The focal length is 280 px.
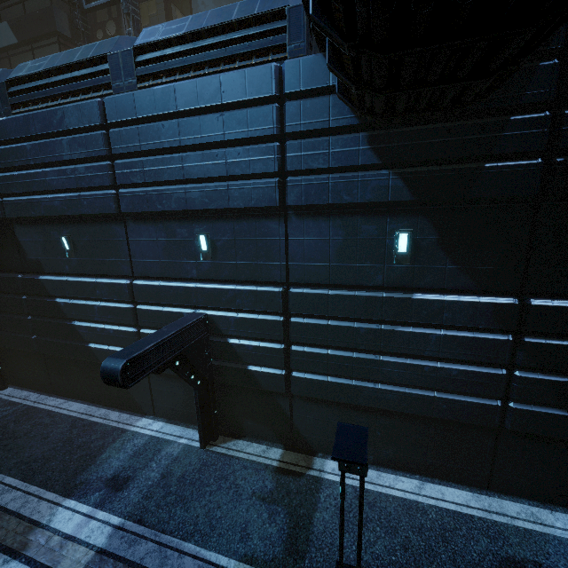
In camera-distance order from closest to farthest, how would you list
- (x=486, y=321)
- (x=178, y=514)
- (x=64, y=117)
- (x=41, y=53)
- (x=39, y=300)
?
(x=486, y=321) < (x=178, y=514) < (x=64, y=117) < (x=39, y=300) < (x=41, y=53)

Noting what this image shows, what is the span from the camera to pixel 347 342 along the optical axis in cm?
839

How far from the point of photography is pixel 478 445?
26.7ft

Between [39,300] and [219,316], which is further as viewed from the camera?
[39,300]

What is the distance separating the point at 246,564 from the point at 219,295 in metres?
6.91

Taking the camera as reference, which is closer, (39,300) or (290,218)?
(290,218)

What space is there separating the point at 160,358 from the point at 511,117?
10044mm

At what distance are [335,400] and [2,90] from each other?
16552mm

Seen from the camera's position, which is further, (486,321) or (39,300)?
(39,300)

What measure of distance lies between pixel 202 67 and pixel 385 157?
6.08m

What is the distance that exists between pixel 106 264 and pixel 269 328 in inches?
271

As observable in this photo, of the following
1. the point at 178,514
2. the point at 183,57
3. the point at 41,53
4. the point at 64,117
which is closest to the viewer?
the point at 178,514

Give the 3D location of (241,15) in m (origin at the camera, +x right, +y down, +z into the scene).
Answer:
(-1.15, -7.35, 7.78)

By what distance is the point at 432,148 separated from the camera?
6.67 m

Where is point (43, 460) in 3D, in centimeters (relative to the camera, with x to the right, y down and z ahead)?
(-841, 617, 995)

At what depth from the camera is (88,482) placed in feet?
29.7

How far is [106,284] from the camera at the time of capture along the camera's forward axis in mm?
10766

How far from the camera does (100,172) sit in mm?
9688

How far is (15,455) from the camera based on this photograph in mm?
10180

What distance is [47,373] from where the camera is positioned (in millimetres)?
13500

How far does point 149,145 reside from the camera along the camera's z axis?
350 inches

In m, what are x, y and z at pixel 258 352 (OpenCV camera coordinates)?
(-0.84, 2.28, 9.41)

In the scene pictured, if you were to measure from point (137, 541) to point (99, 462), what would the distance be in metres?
3.57
